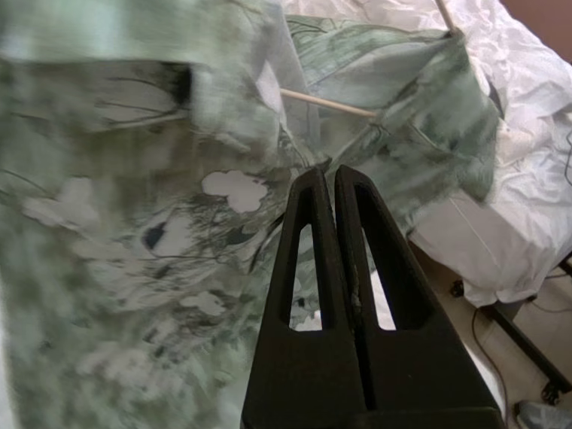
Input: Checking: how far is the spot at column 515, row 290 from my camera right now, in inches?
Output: 50.9 inches.
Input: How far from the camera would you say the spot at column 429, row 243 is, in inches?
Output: 54.2 inches.
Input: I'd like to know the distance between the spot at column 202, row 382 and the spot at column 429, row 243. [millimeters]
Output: 934 millimeters.
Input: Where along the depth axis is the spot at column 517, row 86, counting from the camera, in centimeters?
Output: 137.9 centimeters.
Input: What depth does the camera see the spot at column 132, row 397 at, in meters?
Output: 0.531 meters.
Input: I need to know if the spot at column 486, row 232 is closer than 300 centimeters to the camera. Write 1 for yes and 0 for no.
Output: 1
